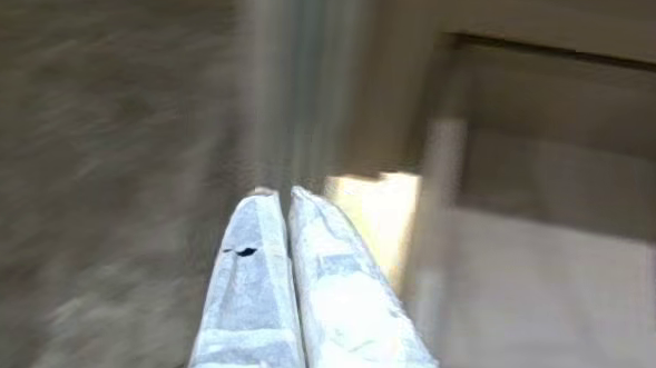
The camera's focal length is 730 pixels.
How much distance separates the camera from pixel column 637, row 215? Measure in meters.
0.764 m.
0.4 m: is pixel column 412, row 51 farther than that from the camera?
Yes
How much distance separates the camera from pixel column 36, row 20? Measure in meters.
Pixel column 36, row 20 sits about 1.156 m away.
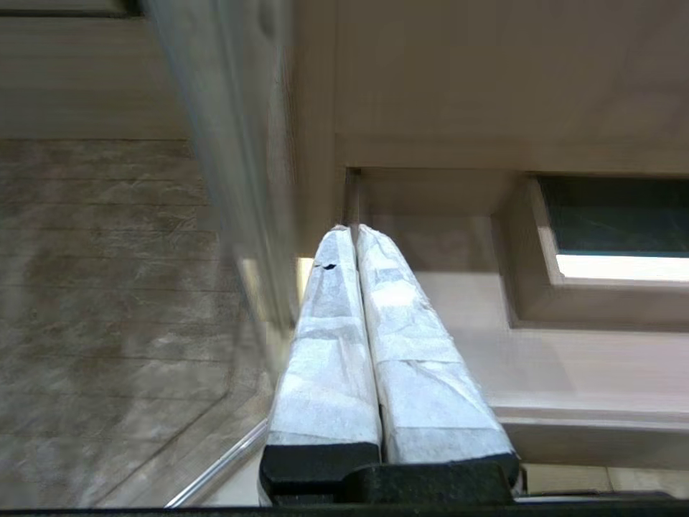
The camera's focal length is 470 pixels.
How much distance separates the camera from pixel column 178, row 182? Measure in meters.
1.088 m.
0.57 m: is pixel column 146, row 416 farther than that from the camera?
Yes
How much distance separates the camera from pixel column 324, row 118? Measure in meters.
Pixel column 324, row 118 sits about 0.547 m away.
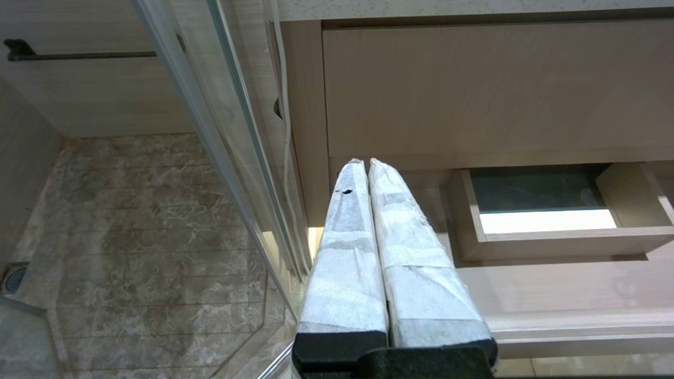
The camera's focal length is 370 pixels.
How much distance separates the camera from pixel column 646, row 317? Measure in meters.
0.745 m.
0.34 m: is pixel column 456, row 86 farther than that from the camera?
Yes
How much distance separates the camera from pixel column 152, row 20? Measure in meters.
Pixel column 152, row 20 sits about 0.201 m away.
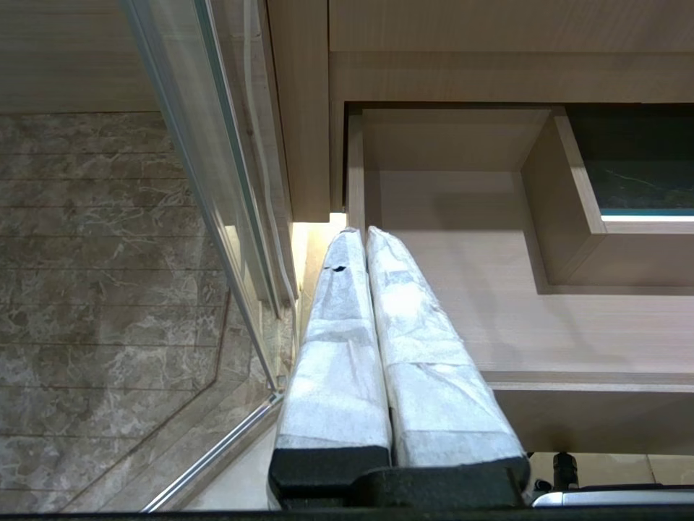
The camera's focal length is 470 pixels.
How much distance separates the camera from pixel column 557, row 329? Measure in meters.
0.573 m.
0.52 m: is pixel column 20, row 84 farther than that from the camera?
Yes
How much distance separates the camera from pixel column 374, row 187? Measure in meters.
Pixel column 374, row 187 sits about 0.668 m away.
